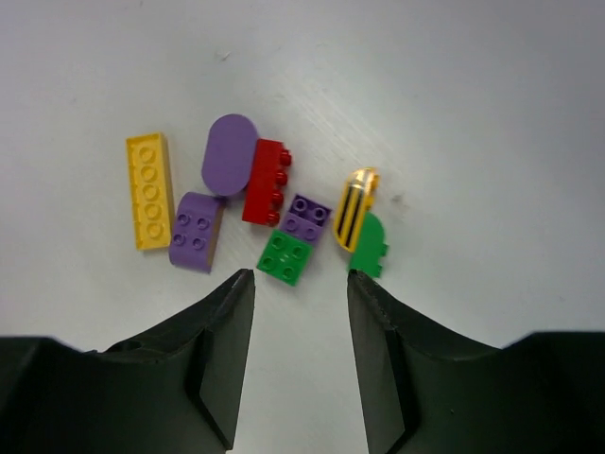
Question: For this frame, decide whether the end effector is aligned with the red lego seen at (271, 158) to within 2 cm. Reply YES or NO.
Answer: NO

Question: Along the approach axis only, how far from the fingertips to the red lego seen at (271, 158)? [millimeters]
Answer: 136 mm

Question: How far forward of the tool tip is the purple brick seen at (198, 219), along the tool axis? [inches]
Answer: 4.3 in

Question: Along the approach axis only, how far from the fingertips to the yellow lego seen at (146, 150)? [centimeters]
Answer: 16.7 cm

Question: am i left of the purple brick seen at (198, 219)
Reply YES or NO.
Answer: NO

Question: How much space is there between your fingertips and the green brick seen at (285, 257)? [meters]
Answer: 0.113 m

